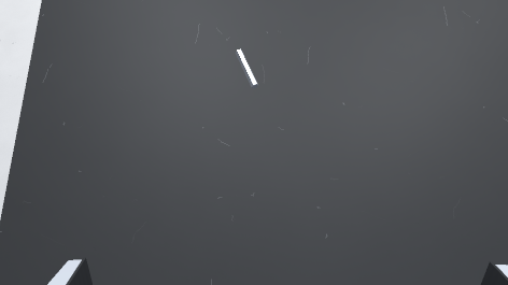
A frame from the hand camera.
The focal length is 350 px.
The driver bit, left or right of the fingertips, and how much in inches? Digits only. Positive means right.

-0.4

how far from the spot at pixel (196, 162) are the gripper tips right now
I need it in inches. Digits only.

6.2

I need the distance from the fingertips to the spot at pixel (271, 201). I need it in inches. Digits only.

5.4

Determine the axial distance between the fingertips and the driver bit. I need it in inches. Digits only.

8.0

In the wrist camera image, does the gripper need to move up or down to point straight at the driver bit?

up

